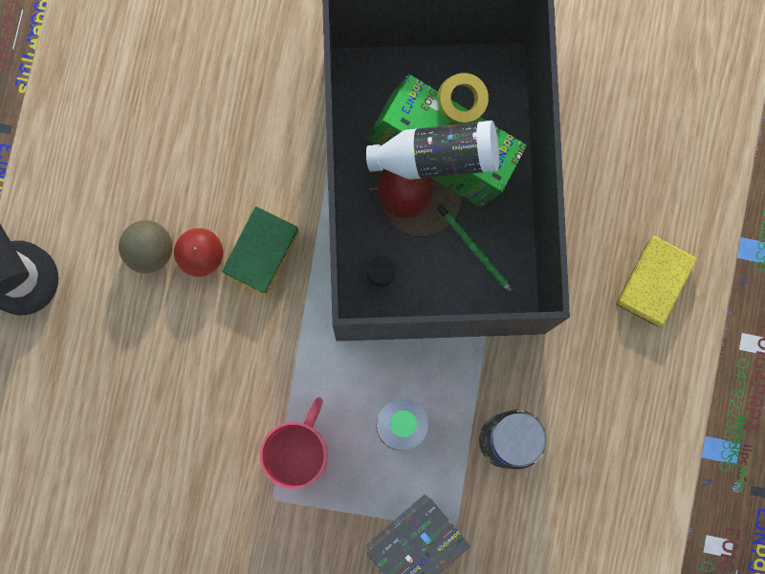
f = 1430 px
I'd like the distance from the camera to the bottle at x=438, y=151.
Answer:
5.2 ft
I'd like the distance from the camera to the sponge at x=260, y=251.
Answer:
5.8 ft
I'd like the distance from the camera to the jar at x=513, y=439.
Answer:
5.3 ft
I'd like the distance from the camera to the spot at pixel x=202, y=320.
Answer:
5.8 ft
I'd like the distance from the camera to the mug at x=295, y=452.
Answer:
5.8 ft
I'd like the distance from the camera to the spot at pixel x=610, y=302.
Answer:
5.9 ft
In this image, which is closer: the spot at pixel x=743, y=286 or the spot at pixel x=497, y=449?
Answer:
the spot at pixel x=497, y=449
How far back from the lens is the spot at pixel x=391, y=48?
Answer:
6.0 ft
